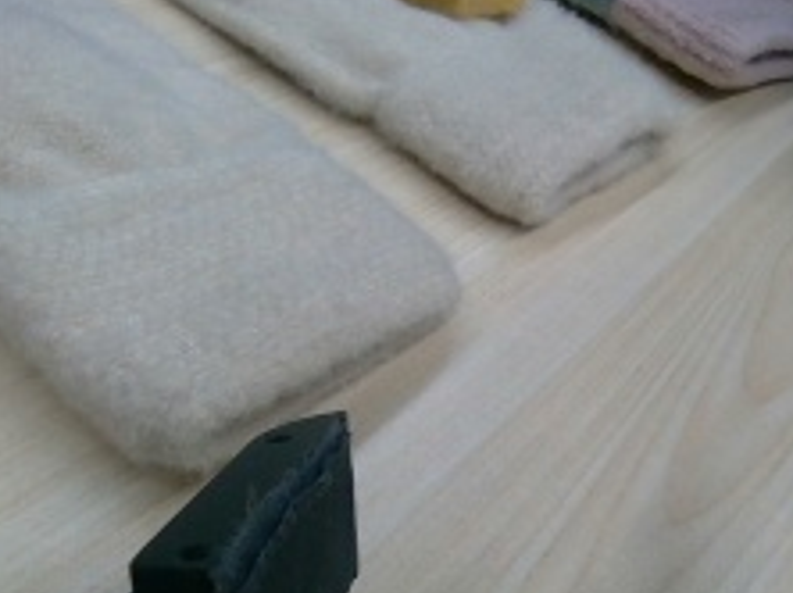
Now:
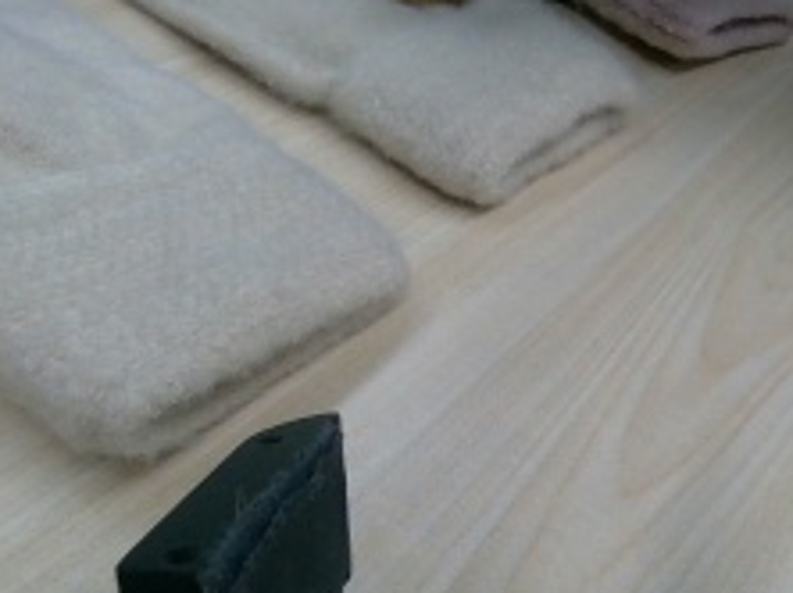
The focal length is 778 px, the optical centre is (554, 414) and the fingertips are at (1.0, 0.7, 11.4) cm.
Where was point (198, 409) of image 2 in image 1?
[256, 422]
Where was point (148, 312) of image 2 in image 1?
[211, 321]
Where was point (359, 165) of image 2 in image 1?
[404, 178]
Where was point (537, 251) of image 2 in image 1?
[581, 274]
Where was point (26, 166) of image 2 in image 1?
[86, 166]
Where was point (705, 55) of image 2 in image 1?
[739, 85]
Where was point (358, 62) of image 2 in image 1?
[407, 75]
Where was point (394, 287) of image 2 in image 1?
[447, 304]
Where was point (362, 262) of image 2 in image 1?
[418, 278]
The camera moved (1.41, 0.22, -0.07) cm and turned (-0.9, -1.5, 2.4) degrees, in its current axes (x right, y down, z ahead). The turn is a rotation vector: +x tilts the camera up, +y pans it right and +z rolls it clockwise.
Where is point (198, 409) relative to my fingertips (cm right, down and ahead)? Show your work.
Match in image 1: (256, 422)
Lens distortion: small
With the camera's turn undone = (256, 422) rotated by (0.9, 1.5, -2.4) degrees = (280, 422)
Parallax in x = 280 − 198 = 82 px
Pixels from centre = 280 − 554 = -274 px
Depth = (focal length × move right − pixels from centre × move ahead) / parallax = (778 × 1.41 − (-274) × (-0.07)) / 82 = (1096.98 − 19.18) / 82 = 1077.8 / 82 = 13.1 cm
Right of the camera = (x − centre x) × depth / focal length = (198 − 554) × 13.1 / 778 = -6.0 cm
Down from the camera = (y − centre y) × depth / focal length = (409 − 414) × 13.1 / 778 = -0.1 cm
From the fingertips = (right, down, depth) − fingertips = (-6.0, -0.1, 13.1) − (1.0, 0.7, 11.4) = (-7.0, -0.8, 1.7) cm
Between the fingers? no
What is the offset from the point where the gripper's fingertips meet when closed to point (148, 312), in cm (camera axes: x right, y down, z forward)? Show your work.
Match in image 1: (211, 321)
Lens distortion: small
With the camera's turn undone = (211, 321) rotated by (0.9, 1.5, -2.4) degrees = (231, 324)
Parallax in x = 231 − 148 = 83 px
Pixels from centre = 231 − 554 = -323 px
Depth = (focal length × move right − pixels from centre × move ahead) / parallax = (778 × 1.41 − (-323) × (-0.07)) / 83 = (1096.98 − 22.61) / 83 = 1074.37 / 83 = 12.9 cm
Right of the camera = (x − centre x) × depth / focal length = (148 − 554) × 12.9 / 778 = -6.7 cm
Down from the camera = (y − centre y) × depth / focal length = (312 − 414) × 12.9 / 778 = -1.7 cm
From the fingertips = (right, down, depth) − fingertips = (-6.7, -1.7, 12.9) − (1.0, 0.7, 11.4) = (-7.7, -2.4, 1.5) cm
Between the fingers? no
